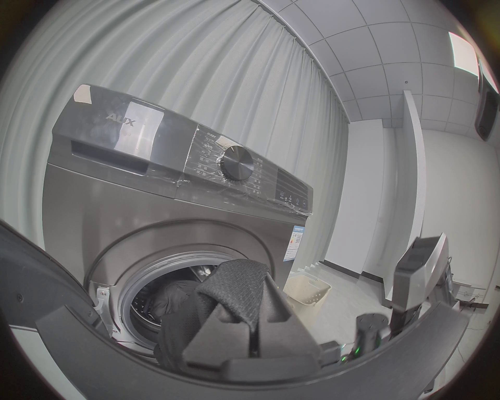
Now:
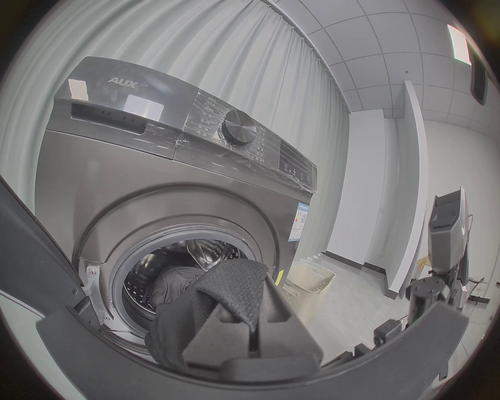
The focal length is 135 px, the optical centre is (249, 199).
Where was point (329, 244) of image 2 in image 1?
[327, 253]
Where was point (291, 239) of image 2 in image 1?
[286, 259]
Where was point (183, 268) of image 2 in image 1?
[183, 282]
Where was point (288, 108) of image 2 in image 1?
[287, 121]
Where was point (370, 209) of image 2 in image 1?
[368, 219]
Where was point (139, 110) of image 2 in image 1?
[139, 151]
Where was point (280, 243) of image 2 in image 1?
[275, 263]
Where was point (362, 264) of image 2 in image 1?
[359, 273]
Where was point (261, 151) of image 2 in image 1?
[258, 184]
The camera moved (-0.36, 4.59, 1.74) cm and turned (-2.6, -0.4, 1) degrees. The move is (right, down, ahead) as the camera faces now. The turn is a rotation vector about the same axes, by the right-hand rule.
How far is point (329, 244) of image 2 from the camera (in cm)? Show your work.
In image 1: (327, 253)
Lens distortion: too large to triangulate
Depth ~ 215.9 cm
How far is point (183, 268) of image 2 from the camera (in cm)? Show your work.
In image 1: (183, 282)
Lens distortion: too large to triangulate
Depth ~ 40.0 cm
